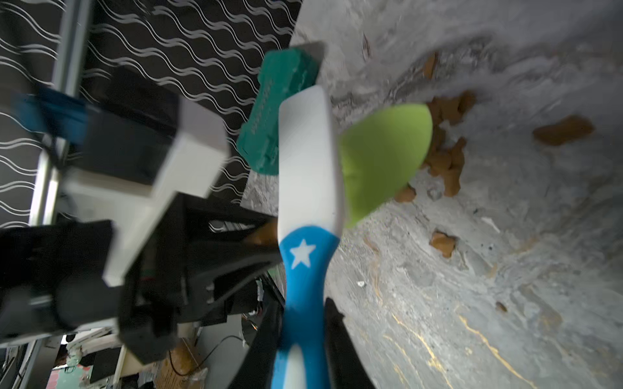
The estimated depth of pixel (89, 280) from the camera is 12 cm.
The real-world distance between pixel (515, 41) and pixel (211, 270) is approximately 30 cm.
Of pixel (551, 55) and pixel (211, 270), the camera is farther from pixel (551, 55).
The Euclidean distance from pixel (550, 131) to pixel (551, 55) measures 6 cm.
